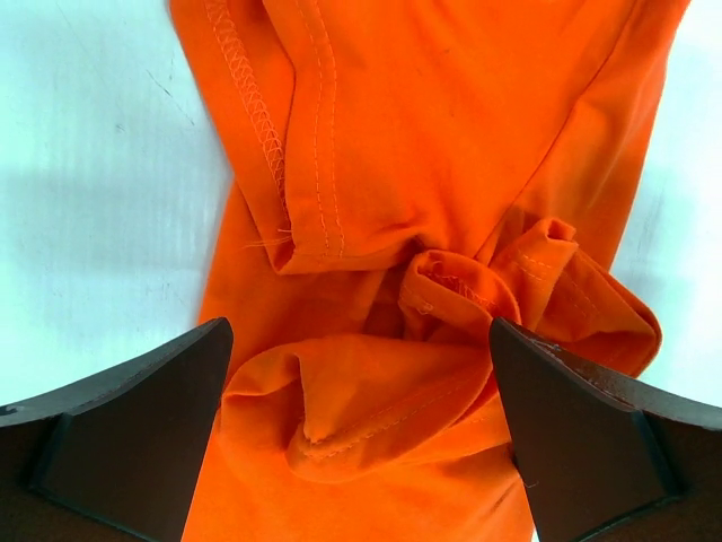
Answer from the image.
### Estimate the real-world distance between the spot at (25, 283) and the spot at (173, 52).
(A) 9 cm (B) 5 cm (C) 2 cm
A

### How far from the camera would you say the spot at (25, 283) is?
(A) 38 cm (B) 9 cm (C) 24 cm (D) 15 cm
D

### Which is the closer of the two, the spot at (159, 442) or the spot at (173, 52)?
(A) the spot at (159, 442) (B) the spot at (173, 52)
A

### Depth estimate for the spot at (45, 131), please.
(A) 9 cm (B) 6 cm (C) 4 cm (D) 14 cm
D

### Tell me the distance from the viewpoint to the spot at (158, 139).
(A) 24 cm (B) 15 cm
B

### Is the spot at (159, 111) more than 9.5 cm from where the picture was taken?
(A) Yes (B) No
A

